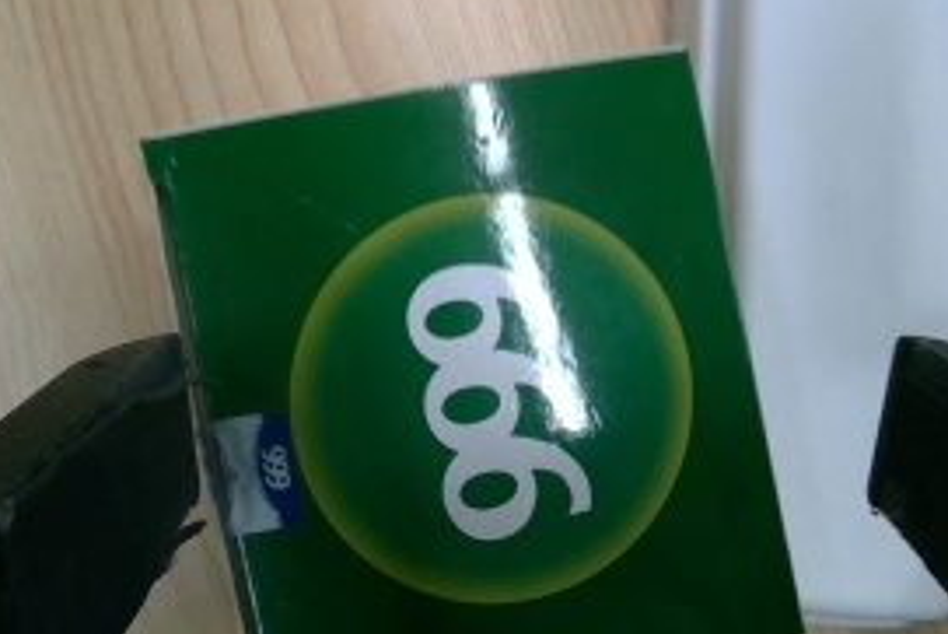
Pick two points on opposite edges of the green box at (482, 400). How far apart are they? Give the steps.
Real size: about 7.3 cm
Opposite edges: (208, 455), (743, 349)
Size in pixels = sqrt((743 - 208)^2 + (455 - 349)^2) = 545 px
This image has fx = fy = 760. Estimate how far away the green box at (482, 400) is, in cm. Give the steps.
Distance from the camera = focal length * real size / size in pixels = 760 * 7.3 / 545 = 10.2 cm
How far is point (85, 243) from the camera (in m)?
0.167
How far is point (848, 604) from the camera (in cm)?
15.7
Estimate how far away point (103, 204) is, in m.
0.168
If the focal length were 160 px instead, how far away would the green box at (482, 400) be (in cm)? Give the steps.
Distance from the camera = focal length * real size / size in pixels = 160 * 7.3 / 545 = 2.1 cm
